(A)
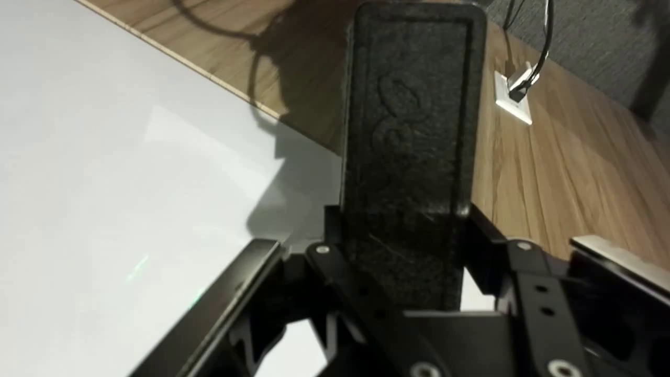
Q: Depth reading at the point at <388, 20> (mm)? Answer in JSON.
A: {"estimate_mm": 146}
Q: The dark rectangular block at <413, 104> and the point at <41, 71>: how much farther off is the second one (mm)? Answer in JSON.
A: {"estimate_mm": 175}
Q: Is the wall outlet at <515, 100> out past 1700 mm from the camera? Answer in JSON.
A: {"estimate": false}
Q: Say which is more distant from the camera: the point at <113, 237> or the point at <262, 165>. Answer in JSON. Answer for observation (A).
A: {"estimate": "point at <262, 165>"}
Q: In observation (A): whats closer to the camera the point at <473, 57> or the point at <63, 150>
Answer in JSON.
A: {"estimate": "point at <473, 57>"}
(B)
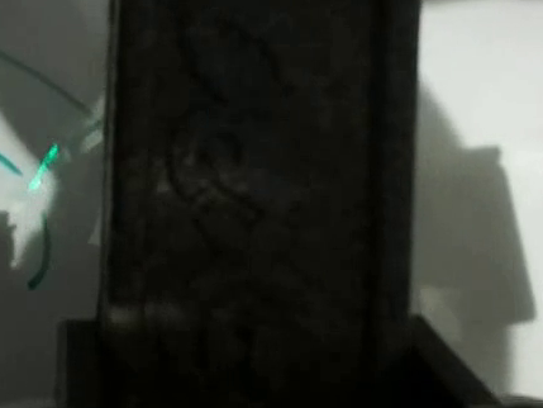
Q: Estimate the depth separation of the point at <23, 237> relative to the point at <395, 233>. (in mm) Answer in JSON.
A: {"estimate_mm": 47}
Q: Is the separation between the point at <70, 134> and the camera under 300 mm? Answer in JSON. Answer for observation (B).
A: {"estimate": true}
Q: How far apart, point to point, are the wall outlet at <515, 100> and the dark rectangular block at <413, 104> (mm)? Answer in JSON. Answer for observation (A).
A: {"estimate_mm": 700}
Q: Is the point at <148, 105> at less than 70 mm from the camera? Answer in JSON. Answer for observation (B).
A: {"estimate": false}
